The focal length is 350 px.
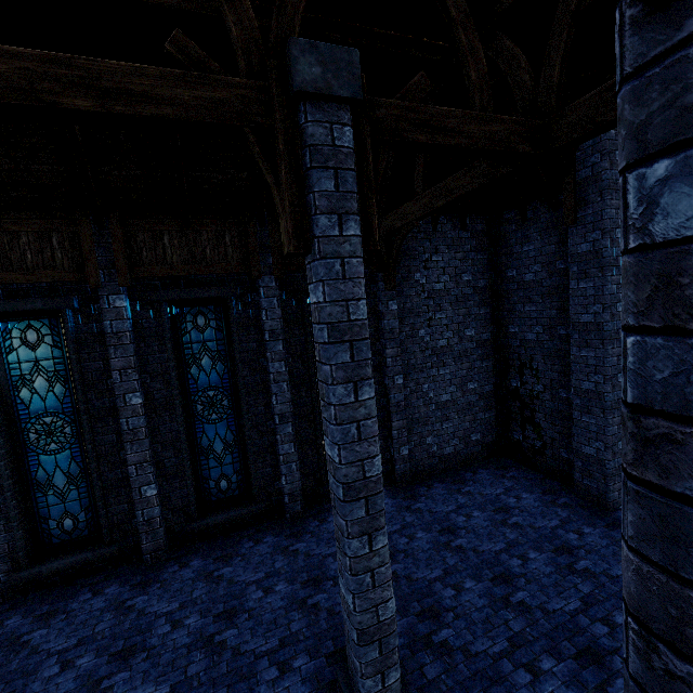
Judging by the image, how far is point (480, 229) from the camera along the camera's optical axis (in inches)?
386

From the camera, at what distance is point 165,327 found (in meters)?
7.16

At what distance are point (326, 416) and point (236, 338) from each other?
186 inches

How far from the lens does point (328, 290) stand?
10.9 feet

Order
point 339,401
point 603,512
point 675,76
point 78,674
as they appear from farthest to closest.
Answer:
point 603,512 → point 78,674 → point 339,401 → point 675,76

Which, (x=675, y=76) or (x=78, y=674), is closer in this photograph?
(x=675, y=76)

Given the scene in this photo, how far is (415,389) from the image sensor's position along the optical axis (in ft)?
30.8

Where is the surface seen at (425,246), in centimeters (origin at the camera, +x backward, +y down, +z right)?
(-918, -265, 208)

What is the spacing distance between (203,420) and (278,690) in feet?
16.3

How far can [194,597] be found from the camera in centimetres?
629

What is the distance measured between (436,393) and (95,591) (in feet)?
28.2

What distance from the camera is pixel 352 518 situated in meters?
3.56

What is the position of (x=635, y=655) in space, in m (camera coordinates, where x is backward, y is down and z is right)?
(-0.99, 0.89, 0.83)

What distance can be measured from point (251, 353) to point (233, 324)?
2.58 feet

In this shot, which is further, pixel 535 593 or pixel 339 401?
pixel 535 593

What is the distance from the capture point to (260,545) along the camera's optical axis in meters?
7.54

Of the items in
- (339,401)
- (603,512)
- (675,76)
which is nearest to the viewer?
(675,76)

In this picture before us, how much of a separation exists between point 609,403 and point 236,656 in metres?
8.18

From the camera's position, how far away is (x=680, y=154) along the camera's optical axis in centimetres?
76

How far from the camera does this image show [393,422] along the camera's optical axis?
9125 mm

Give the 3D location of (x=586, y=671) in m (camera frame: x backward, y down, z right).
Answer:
(-4.46, 4.19, 3.09)

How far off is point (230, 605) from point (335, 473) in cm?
443

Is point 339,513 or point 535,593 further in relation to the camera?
point 535,593
